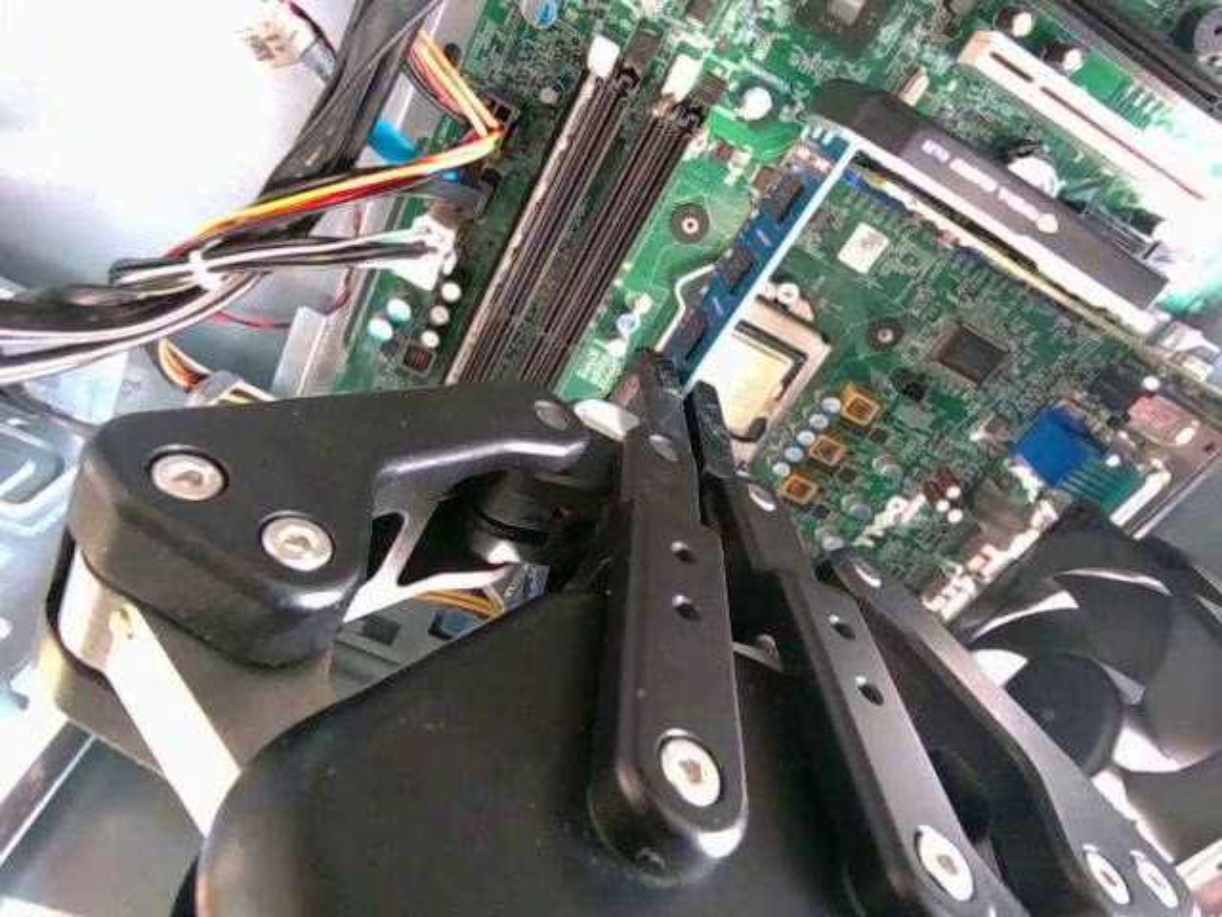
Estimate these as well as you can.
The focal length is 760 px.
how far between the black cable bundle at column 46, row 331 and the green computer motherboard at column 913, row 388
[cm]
24.5
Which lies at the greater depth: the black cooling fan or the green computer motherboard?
green computer motherboard
